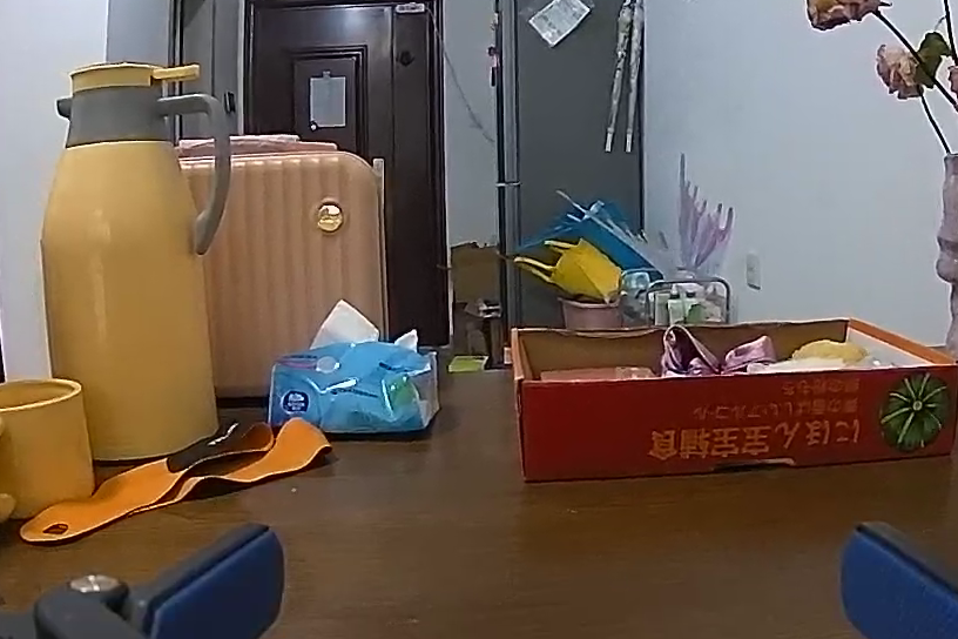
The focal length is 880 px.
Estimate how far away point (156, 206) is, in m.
0.611
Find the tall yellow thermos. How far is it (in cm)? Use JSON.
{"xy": [130, 284], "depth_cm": 59.9}
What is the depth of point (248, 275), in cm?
76.8
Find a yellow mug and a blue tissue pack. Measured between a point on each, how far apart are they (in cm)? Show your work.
Yellow mug: pixel (25, 449), depth: about 47.6 cm
Blue tissue pack: pixel (356, 390), depth: about 68.3 cm
Gap across the image: about 17.7 cm
Depth gap = 68.3 - 47.6 = 20.7 cm
Distance = sqrt(gap across the image^2 + depth gap^2) = sqrt(17.7^2 + 20.7^2) = 27.2 cm
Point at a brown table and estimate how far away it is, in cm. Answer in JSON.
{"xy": [571, 590], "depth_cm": 42.1}
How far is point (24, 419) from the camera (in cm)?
47.5
